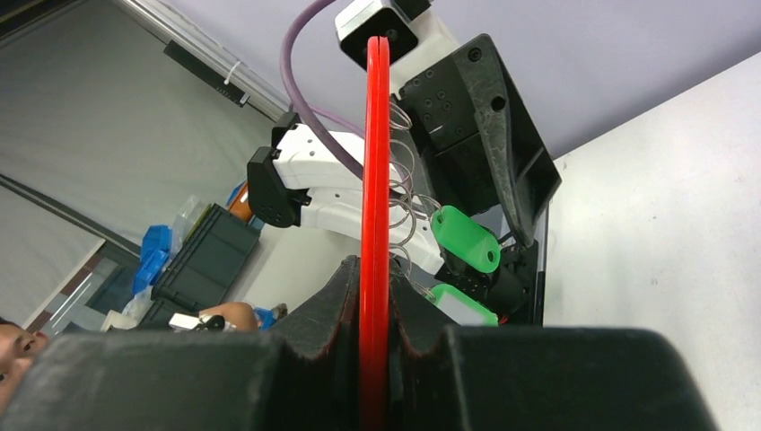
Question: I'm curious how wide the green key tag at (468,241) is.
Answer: about 2.1 cm

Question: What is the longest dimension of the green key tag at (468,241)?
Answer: about 4.4 cm

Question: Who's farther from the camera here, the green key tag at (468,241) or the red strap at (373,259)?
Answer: the green key tag

